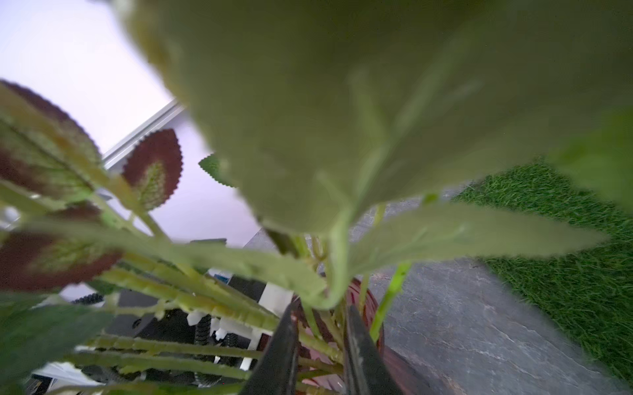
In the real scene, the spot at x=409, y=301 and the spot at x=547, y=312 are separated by 15.3 cm, point to point.
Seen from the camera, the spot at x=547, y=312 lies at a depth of 25.8 cm.
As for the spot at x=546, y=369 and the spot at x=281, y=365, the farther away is the spot at x=546, y=369.
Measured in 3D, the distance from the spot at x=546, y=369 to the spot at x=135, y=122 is 79.1 cm.
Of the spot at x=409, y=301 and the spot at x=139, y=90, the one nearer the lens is the spot at x=409, y=301.
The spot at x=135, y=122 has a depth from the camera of 51.6 cm.
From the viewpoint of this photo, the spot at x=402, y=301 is 34.9 cm away.
